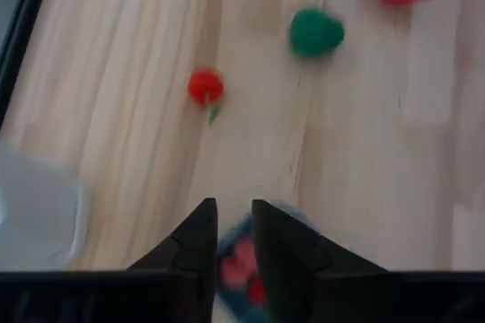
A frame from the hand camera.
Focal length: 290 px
How far up or down in the gripper frame must the TCP shift to be aligned with the white hexagonal pot at 8,215? Give it in mm. Reply in plain English.
Shift 49 mm down to line up.

Checking alignment with the white hexagonal pot at 8,215: does the arm go left or right? Reply in plain English.
My answer: left.

